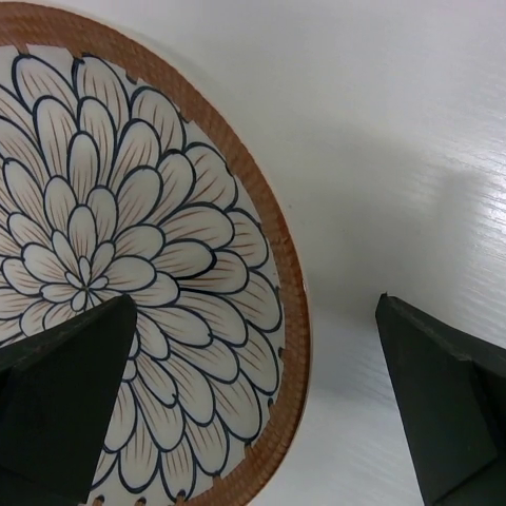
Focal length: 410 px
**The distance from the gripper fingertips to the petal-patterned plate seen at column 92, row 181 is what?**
about 0.077 meters

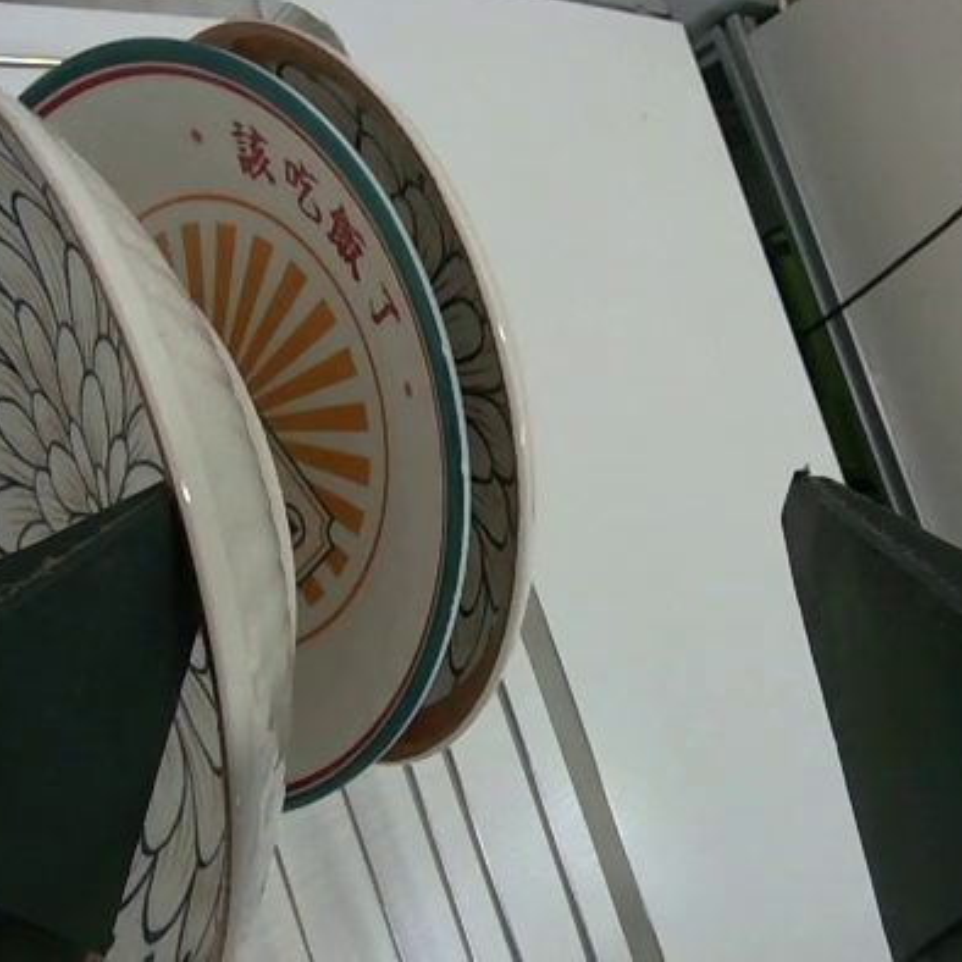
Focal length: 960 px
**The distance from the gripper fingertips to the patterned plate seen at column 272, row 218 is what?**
about 0.115 meters

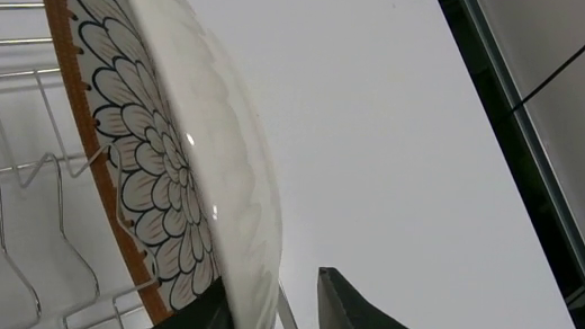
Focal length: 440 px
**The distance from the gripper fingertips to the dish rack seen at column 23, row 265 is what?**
about 0.212 meters

